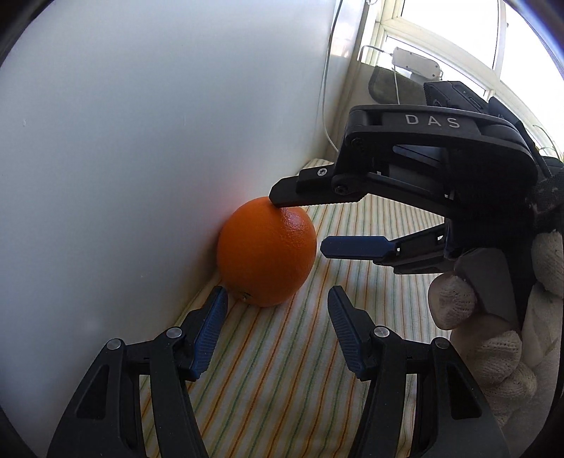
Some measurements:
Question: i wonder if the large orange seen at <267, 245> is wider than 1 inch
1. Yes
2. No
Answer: 1

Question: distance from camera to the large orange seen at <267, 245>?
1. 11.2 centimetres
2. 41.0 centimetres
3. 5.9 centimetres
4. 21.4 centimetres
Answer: 1

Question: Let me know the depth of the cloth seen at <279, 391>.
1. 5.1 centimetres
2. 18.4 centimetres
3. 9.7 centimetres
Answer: 3

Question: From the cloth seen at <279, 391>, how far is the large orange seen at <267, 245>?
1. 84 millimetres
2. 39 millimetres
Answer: 1

